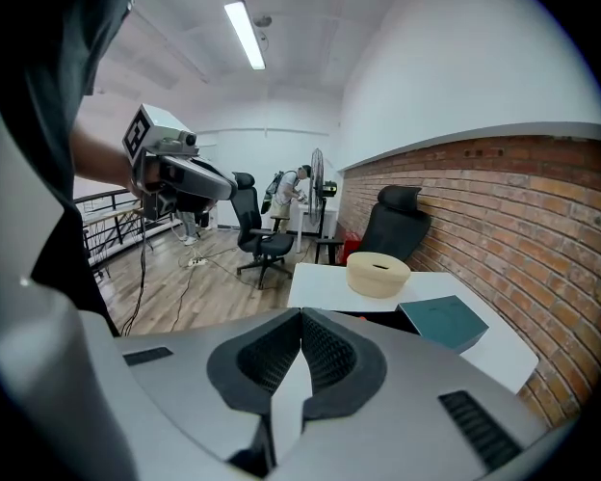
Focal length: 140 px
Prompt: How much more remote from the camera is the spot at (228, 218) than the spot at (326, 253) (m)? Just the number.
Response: 0.68

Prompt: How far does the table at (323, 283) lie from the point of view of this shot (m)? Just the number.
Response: 0.48

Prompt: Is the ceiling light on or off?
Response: It is on.

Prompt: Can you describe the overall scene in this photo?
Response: A gripper with dark, textured fingers is in the foreground of a bright room with a wood-look floor, white upper walls and a brick wall on the right. A white table holds a rounded beige container and a dark green box-like object, with black office chairs nearby. Someone on the left holds a similar device, and a person with a backpack stands near a large fan in the background.

